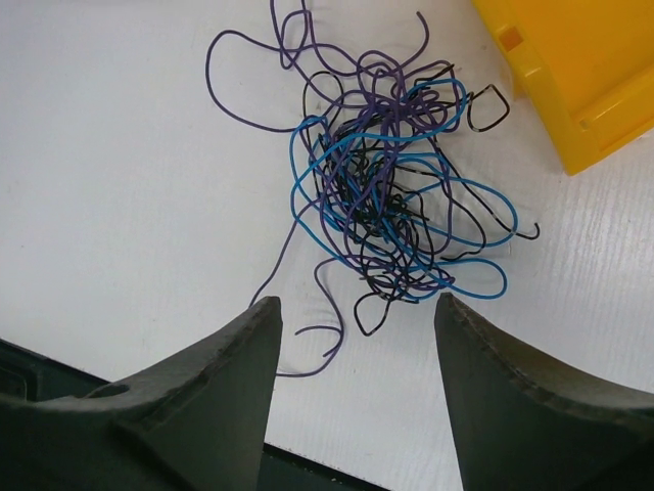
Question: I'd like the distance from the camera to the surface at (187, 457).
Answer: about 2.8 inches

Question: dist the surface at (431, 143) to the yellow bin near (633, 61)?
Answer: about 4.1 inches

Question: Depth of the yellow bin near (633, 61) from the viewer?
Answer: about 8.0 inches

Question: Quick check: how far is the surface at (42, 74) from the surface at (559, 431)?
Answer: about 17.0 inches

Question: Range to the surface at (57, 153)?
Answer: about 14.5 inches

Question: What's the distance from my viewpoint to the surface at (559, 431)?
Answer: about 2.1 inches

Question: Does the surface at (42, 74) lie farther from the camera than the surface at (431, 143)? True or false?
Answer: true

